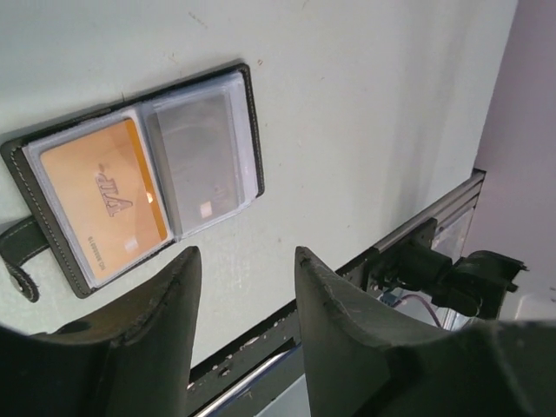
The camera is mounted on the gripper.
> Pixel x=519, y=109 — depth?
677 millimeters
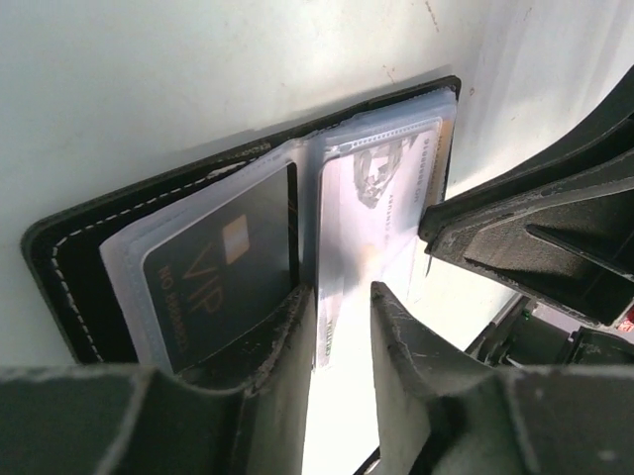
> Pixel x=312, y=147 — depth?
127 millimeters
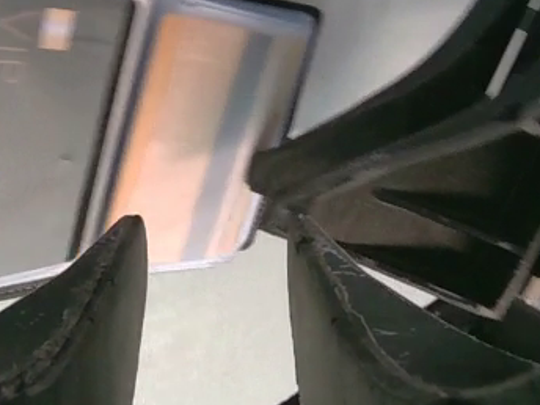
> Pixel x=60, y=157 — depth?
193 millimeters
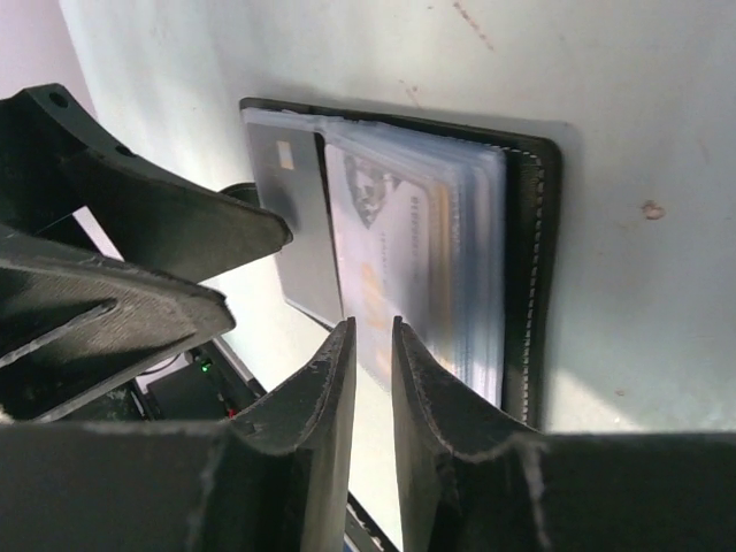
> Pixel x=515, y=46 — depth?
107 millimeters
